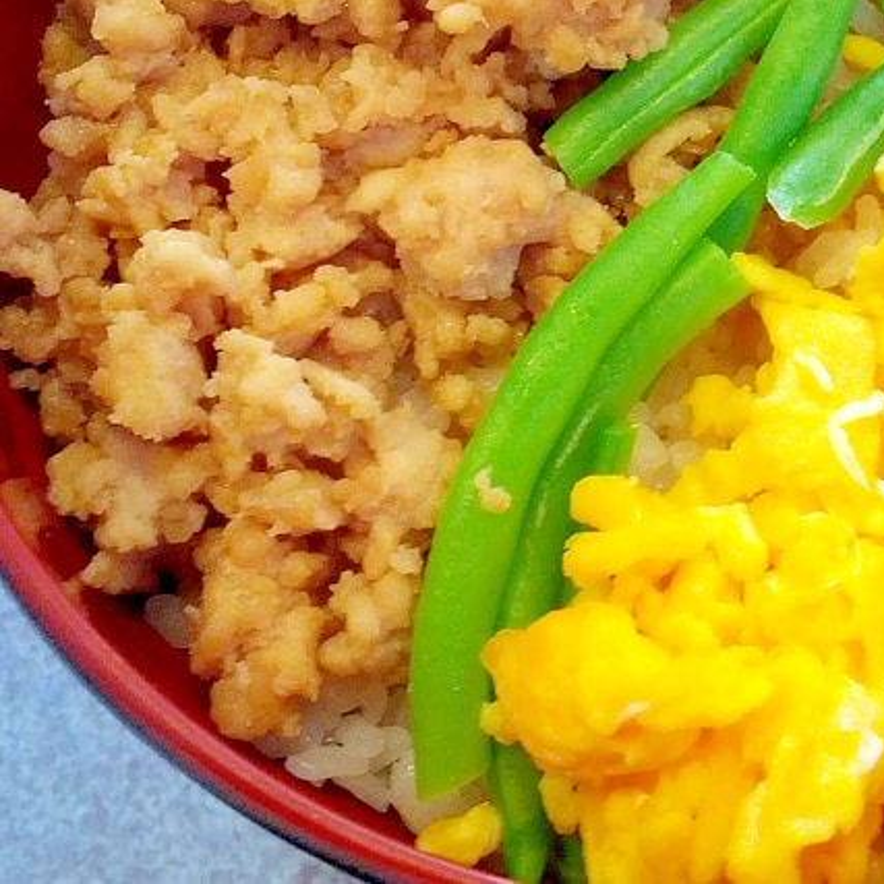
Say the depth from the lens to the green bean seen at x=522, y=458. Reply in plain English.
Looks like 19.5 cm.
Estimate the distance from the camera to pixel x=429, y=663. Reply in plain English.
19.2 cm.
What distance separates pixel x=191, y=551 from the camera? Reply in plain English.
19.7 cm or so.
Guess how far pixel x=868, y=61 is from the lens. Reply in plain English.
It's 21.3 cm away.
